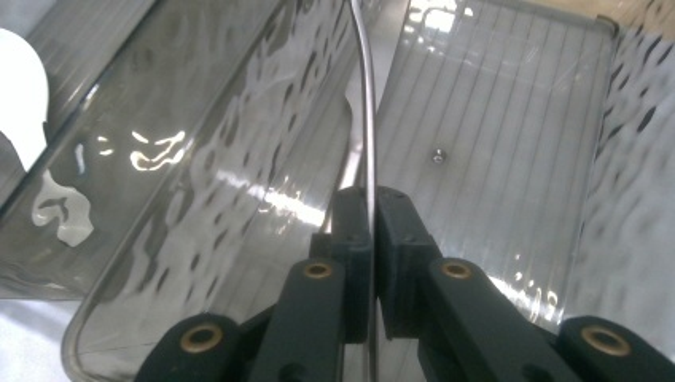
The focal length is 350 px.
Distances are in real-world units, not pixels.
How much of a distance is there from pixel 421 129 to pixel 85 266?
16.5 centimetres

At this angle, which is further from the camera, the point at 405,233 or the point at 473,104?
the point at 473,104

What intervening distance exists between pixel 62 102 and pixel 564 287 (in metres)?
0.284

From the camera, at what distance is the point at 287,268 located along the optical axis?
6.53 inches

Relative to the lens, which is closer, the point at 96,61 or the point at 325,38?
the point at 325,38

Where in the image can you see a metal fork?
(366, 102)

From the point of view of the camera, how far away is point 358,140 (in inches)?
7.34

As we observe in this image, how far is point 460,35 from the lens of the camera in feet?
0.679

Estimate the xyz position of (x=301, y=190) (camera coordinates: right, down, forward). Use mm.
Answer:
(-18, 0, 179)

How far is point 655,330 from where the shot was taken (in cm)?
10.8

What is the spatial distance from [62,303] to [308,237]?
121 millimetres

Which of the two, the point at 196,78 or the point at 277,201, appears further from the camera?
the point at 277,201

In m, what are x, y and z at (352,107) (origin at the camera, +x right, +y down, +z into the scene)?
(0.009, -0.047, 0.193)

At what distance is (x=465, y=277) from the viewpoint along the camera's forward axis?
0.207ft

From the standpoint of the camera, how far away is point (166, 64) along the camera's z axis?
136mm

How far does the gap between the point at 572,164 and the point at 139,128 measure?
0.204 m

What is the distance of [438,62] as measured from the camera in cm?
20.1

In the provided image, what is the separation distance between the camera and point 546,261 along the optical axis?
0.533 feet
